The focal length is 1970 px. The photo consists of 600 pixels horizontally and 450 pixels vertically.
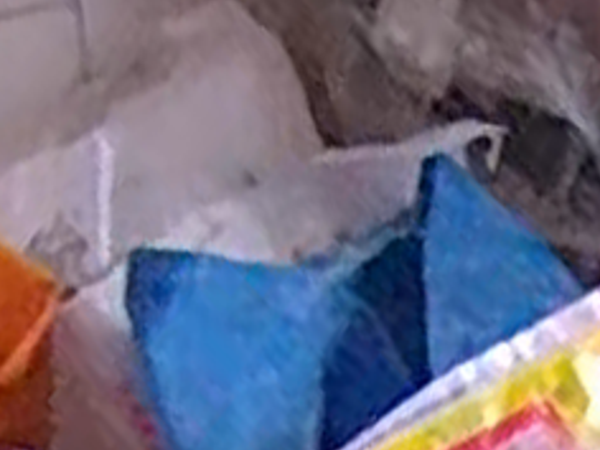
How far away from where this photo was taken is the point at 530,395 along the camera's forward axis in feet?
2.53

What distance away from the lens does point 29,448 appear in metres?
0.80

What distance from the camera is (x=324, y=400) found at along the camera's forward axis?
33.82 inches

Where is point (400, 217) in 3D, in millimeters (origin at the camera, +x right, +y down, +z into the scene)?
(47, -4, 933)

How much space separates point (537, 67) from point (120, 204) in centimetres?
22.9

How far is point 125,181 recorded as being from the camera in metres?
0.87

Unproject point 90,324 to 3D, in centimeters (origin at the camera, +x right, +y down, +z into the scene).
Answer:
(-9.1, 4.3, 85.5)

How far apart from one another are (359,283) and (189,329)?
0.10 m

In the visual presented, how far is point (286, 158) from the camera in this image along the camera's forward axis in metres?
0.91

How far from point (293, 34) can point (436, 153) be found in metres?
0.17

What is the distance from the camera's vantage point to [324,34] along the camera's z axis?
1.08 metres

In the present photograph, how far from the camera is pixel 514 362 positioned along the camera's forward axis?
2.519ft

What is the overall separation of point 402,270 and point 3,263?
0.610 feet

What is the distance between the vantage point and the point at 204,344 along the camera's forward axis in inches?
32.39

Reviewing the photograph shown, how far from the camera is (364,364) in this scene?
2.871 feet

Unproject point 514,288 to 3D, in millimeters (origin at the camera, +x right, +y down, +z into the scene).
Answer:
(102, 30, 937)
